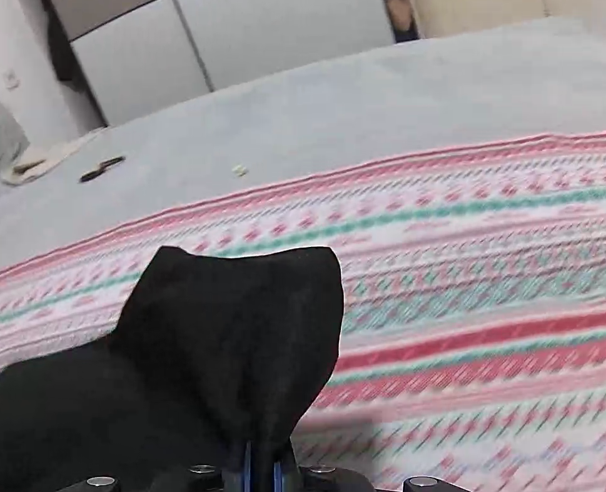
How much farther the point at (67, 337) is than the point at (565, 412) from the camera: 21.3 cm.
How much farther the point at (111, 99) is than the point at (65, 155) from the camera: 79.0 cm.
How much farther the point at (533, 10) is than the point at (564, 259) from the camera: 185.1 cm.
